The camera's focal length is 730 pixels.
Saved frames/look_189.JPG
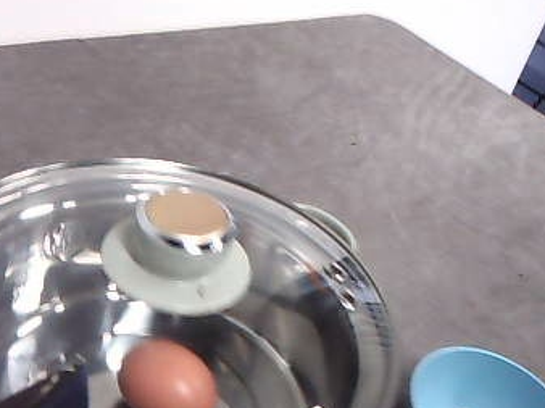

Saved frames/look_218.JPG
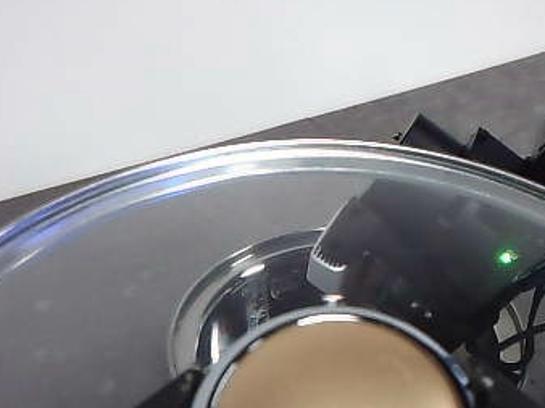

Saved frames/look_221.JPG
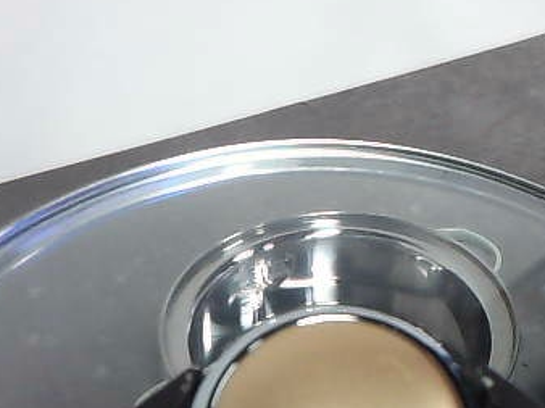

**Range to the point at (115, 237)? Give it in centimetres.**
21.3 cm.

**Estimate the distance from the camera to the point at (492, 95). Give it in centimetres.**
102.3 cm.

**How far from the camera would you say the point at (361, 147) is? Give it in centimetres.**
22.7 cm.

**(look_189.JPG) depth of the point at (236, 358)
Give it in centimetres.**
47.1 cm.

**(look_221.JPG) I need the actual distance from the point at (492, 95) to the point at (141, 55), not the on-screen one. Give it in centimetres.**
48.3 cm.

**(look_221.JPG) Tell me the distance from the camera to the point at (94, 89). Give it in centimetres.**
89.3 cm.

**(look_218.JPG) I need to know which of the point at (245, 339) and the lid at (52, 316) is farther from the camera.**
The lid at (52, 316).

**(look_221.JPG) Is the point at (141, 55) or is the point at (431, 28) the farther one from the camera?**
The point at (431, 28).

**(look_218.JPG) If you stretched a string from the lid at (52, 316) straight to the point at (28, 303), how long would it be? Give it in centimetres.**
0.7 cm.

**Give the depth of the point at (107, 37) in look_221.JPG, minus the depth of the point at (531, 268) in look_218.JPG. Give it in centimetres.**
64.7 cm.

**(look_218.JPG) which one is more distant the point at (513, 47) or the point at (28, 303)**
The point at (513, 47).

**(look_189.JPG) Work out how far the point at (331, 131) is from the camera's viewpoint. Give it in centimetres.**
86.1 cm.

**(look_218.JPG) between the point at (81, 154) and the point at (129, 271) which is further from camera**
The point at (81, 154).

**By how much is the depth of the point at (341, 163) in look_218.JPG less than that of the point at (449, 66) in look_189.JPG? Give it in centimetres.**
89.8 cm.

